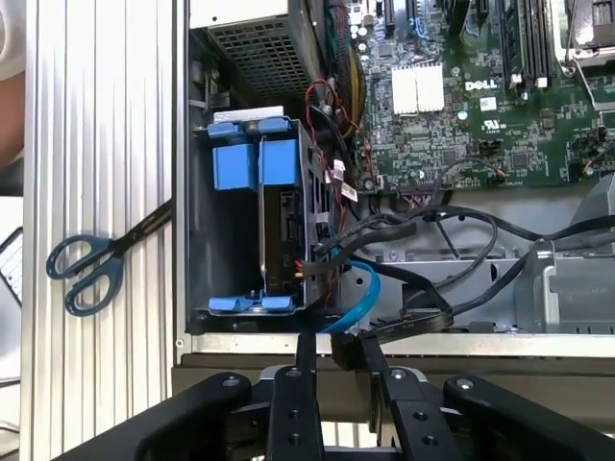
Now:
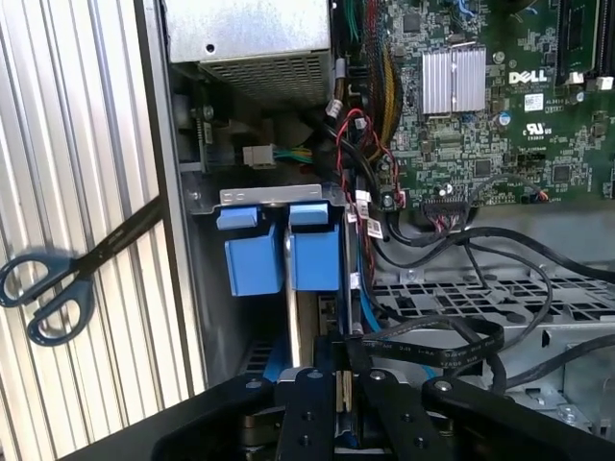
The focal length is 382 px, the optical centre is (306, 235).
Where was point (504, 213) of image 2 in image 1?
[475, 200]
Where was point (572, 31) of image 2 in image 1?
[509, 47]
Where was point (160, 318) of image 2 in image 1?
hidden
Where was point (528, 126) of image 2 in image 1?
[486, 122]
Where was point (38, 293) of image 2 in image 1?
[80, 268]
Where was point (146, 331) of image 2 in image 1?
[161, 306]
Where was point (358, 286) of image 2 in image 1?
[327, 225]
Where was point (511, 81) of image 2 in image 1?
[467, 88]
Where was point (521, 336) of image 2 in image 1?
[470, 267]
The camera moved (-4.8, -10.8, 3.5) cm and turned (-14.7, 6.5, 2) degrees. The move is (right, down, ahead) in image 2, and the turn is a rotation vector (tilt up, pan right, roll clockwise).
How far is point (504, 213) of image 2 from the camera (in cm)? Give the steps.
Match in image 1: (475, 200)
Lens distortion: small
Without the rotation = (475, 200) rotated by (14.7, -6.5, -2) degrees = (431, 95)
Disparity in y = 95 − 213 = -118 px
Pixels from centre = 95 − 235 = -140 px
Depth = (focal length × move down − pixels from centre × move ahead) ÷ disparity = (382 × (-10.8) − (-140) × 3.5) ÷ (-118) = (-4125.6 − (-490)) ÷ (-118) = -3635.6 ÷ (-118) = 30.8 cm
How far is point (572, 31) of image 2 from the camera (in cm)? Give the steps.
Match in image 1: (509, 47)
Lens distortion: small
Without the rotation = (509, 47) rotated by (14.7, -6.5, -2) degrees = (478, -87)
Disparity in y = -87 − 31 = -118 px
Pixels from centre = -87 − 235 = -322 px
Depth = (focal length × move down − pixels from centre × move ahead) ÷ disparity = (382 × (-10.8) − (-322) × 3.5) ÷ (-118) = (-4125.6 − (-1127)) ÷ (-118) = -2998.6 ÷ (-118) = 25.4 cm
